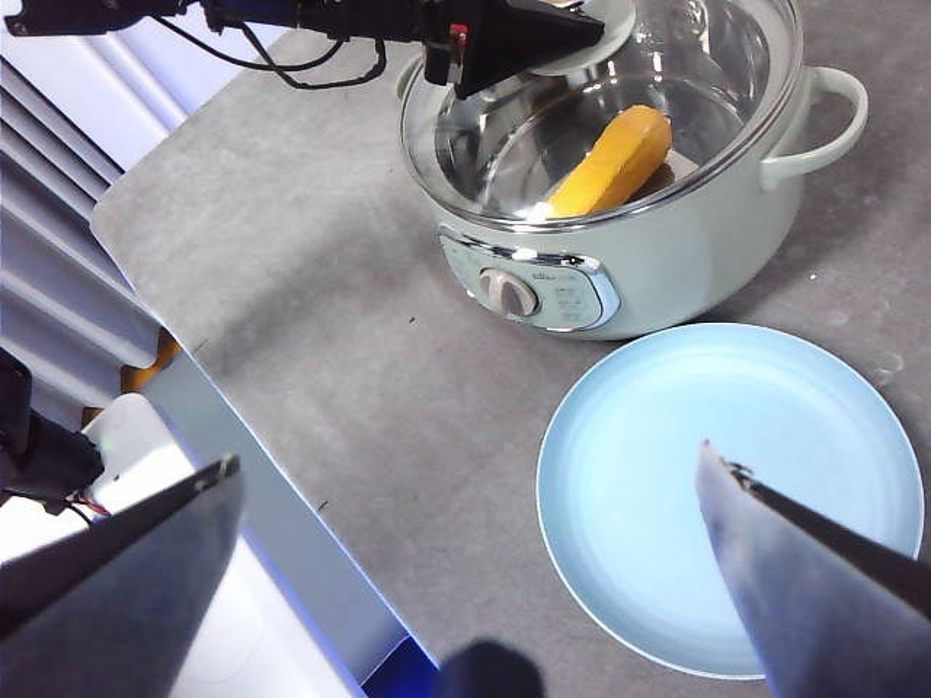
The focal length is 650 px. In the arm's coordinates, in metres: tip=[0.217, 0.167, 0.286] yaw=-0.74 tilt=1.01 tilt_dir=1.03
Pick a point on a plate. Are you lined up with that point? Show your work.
Plate: at (640, 495)
Where the gripper would land if lowered vertically: (621, 680)
Error right in the picture ≈ 0.024 m
Error up in the picture ≈ 0.098 m
Picture right, in the arm's axes = (cos(yaw), sin(yaw)) = (cos(-0.74), sin(-0.74)) = (0.738, -0.674)
Picture up, in the arm's axes = (-sin(yaw), cos(yaw)) = (0.674, 0.738)
Move = error right × picture right + error up × picture up = 0.024 × (0.738, -0.674) + 0.098 × (0.674, 0.738) = (0.084, 0.056) m
New position = tip + move = (0.217, 0.167) + (0.084, 0.056) = (0.301, 0.223) m
Length of the move = √(0.084² + 0.056²) = 0.101 m
Lined up (within 0.02 m)? 0.101 ≥ 0.02, so no
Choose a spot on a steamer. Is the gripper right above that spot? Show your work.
Steamer: at (655, 247)
Where the gripper would land if lowered vertically: (621, 680)
Error right in the picture ≈ 0.053 m
Error up in the picture ≈ 0.192 m
Picture right, in the arm's axes = (cos(yaw), sin(yaw)) = (cos(-0.74), sin(-0.74)) = (0.738, -0.674)
Picture up, in the arm's axes = (-sin(yaw), cos(yaw)) = (0.674, 0.738)
Move = error right × picture right + error up × picture up = 0.053 × (0.738, -0.674) + 0.192 × (0.674, 0.738) = (0.169, 0.106) m
New position = tip + move = (0.217, 0.167) + (0.169, 0.106) = (0.386, 0.273) m
Length of the move = √(0.169² + 0.106²) = 0.199 m
Lined up (within 0.02 m)? 0.199 ≥ 0.02, so no
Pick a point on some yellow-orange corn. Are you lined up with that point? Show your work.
Yellow-orange corn: at (611, 162)
Where the gripper would land if lowered vertically: (621, 680)
Error right in the picture ≈ 0.038 m
Error up in the picture ≈ 0.282 m
Picture right, in the arm's axes = (cos(yaw), sin(yaw)) = (cos(-0.74), sin(-0.74)) = (0.738, -0.674)
Picture up, in the arm's axes = (-sin(yaw), cos(yaw)) = (0.674, 0.738)
Move = error right × picture right + error up × picture up = 0.038 × (0.738, -0.674) + 0.282 × (0.674, 0.738) = (0.218, 0.183) m
New position = tip + move = (0.217, 0.167) + (0.218, 0.183) = (0.435, 0.350) m
Length of the move = √(0.218² + 0.183²) = 0.285 m
Lined up (within 0.02 m)? 0.285 ≥ 0.02, so no
